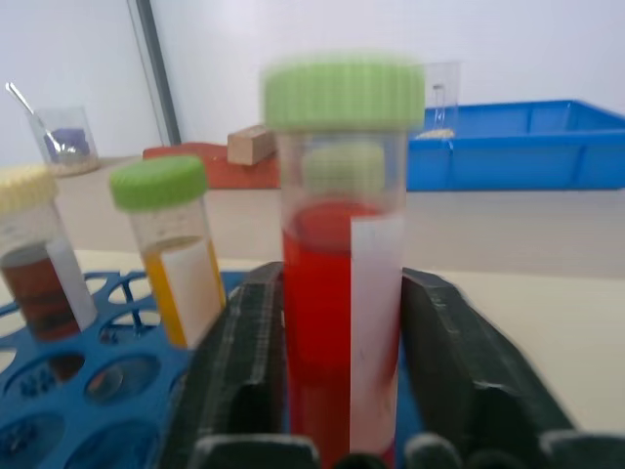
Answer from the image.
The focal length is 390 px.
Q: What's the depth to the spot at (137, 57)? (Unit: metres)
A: The camera is 0.865 m from the spot at (137, 57).
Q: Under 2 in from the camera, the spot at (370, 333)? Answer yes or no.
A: No
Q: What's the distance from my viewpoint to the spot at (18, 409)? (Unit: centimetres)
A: Roughly 13.5 cm from the viewpoint.
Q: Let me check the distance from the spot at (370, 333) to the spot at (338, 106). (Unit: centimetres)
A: Looks like 4.6 cm.
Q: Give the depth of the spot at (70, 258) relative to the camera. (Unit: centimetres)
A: It's 16.9 cm away.
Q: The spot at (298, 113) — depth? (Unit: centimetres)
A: The depth is 6.8 cm.
